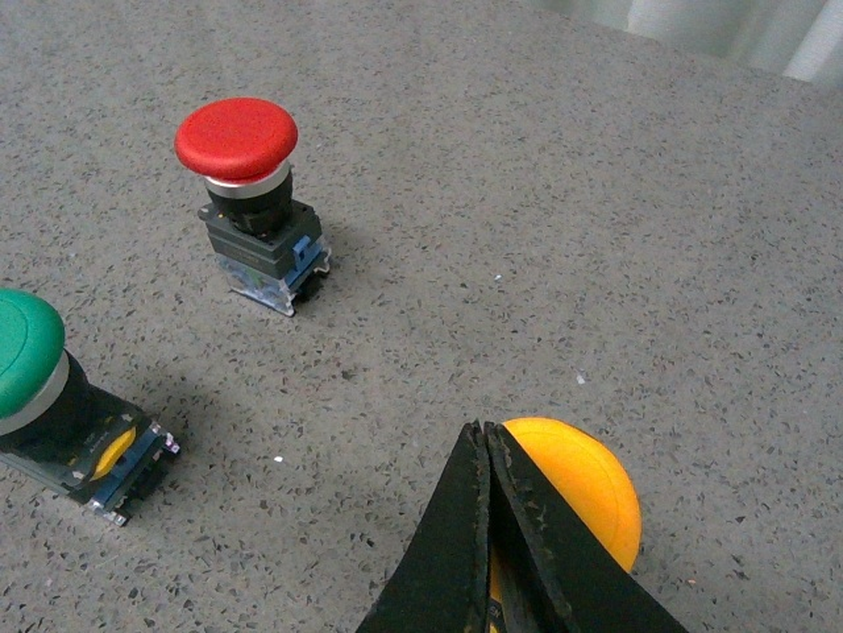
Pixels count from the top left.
**Is the green button near x=30, y=322 neither left of the centre nor in the exact middle of the photo?**
no

**Viewing this image upside down (turned, not mirrored), which side of the red button near x=235, y=139 is the green button near x=30, y=322 on, right or left?**
right

**Zoomed in at the top of this image and scrolling down, which of the green button near x=30, y=322 or the red button near x=235, y=139 comes into view first?**
the red button

**To move the red button near x=235, y=139 off the picture by the shortest route, should it be slid right or left?**
left

